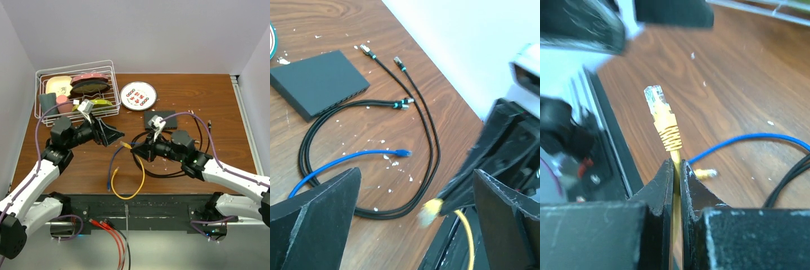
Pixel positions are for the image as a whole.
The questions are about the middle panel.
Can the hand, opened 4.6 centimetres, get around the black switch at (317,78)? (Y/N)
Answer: N
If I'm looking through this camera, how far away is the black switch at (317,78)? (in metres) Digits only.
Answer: 0.398
